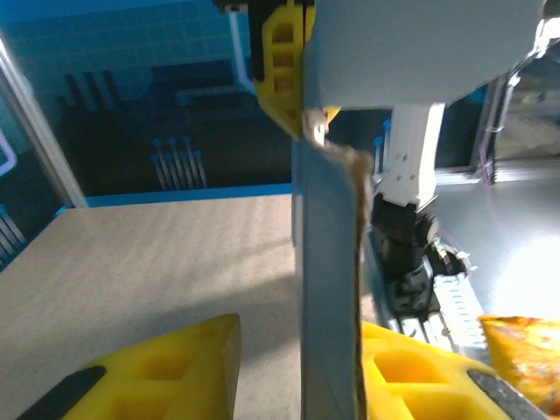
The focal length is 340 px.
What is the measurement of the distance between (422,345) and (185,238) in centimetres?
66.7

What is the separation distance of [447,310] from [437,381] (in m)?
0.490

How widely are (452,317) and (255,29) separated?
1.547 ft

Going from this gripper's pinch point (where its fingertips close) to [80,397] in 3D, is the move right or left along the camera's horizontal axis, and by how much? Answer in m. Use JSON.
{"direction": "left", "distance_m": 0.034}

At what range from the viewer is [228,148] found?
2.664 feet

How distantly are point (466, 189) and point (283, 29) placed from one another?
701mm

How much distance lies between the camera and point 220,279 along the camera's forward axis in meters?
0.590

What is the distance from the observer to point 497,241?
0.593m

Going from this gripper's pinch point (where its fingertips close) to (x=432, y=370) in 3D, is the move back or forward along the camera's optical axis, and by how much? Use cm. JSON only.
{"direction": "back", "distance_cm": 2.8}

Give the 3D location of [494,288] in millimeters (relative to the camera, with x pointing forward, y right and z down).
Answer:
(512, 326, 120)

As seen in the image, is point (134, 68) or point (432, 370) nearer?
point (432, 370)

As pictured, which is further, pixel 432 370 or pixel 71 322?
pixel 71 322

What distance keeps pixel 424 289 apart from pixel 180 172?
620mm

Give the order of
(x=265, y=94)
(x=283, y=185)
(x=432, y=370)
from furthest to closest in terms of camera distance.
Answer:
(x=283, y=185) → (x=265, y=94) → (x=432, y=370)

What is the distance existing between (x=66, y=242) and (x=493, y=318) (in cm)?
79.3

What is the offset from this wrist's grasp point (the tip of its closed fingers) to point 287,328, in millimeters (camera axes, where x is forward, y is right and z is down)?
(401, 10, 139)

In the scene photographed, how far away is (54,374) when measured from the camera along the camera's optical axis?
469mm

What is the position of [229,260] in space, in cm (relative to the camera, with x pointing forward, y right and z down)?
(62.9, -9.3, 9.4)

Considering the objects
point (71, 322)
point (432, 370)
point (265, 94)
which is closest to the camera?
point (432, 370)

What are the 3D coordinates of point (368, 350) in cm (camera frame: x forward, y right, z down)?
(6.9, 1.8, 2.9)

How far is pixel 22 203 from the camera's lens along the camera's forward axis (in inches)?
30.05

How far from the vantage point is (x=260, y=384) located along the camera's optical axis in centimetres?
42.8

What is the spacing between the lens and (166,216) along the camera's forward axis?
0.773 meters

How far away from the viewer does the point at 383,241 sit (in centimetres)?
53.7

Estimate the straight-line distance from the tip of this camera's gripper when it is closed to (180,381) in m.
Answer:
0.039

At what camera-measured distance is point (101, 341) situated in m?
0.506
